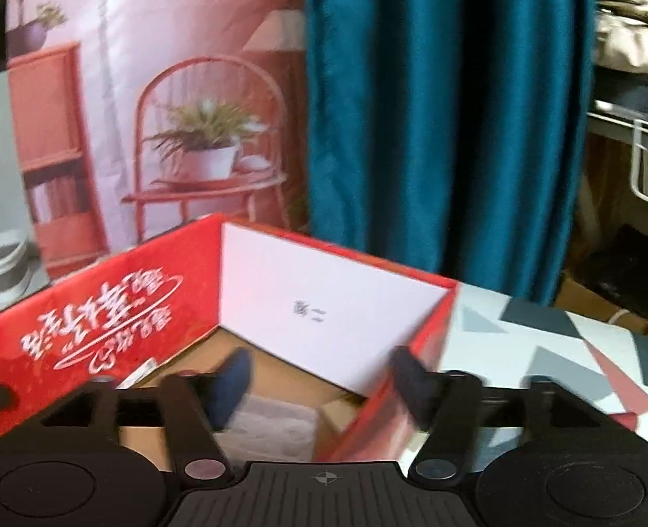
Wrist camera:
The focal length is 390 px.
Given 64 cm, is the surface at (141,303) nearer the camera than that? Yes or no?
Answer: yes
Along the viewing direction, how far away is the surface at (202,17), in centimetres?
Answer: 83.3 cm
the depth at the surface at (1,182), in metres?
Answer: 1.390 m
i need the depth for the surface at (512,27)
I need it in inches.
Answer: 15.1 in
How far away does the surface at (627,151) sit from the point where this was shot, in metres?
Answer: 0.794 m
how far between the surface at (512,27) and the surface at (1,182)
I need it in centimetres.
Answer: 204.8 cm
